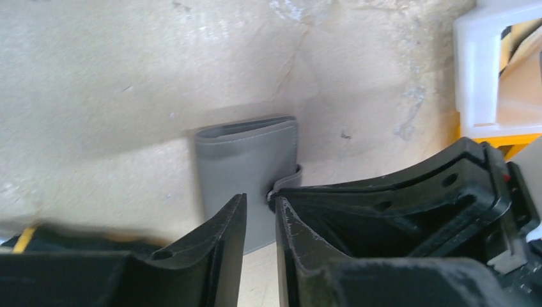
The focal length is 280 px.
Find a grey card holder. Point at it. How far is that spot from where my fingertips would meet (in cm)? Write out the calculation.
Where the fingertips would meet: pixel (260, 201), depth ~ 14.8 cm
Grey card holder: pixel (247, 149), depth ~ 18.2 cm
Ahead = object depth - fingertip depth = 18.2 - 14.8 = 3.4 cm
Right of the fingertips ~ -1.0 cm
Down from the fingertips ~ -2.8 cm
Straight-line distance = sqrt(ahead**2 + right**2 + down**2) = sqrt(3.4**2 + (-1.0)**2 + (-2.8)**2) = 4.5 cm
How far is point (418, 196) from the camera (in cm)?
12.7
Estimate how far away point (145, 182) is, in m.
0.18
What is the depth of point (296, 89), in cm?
20.6
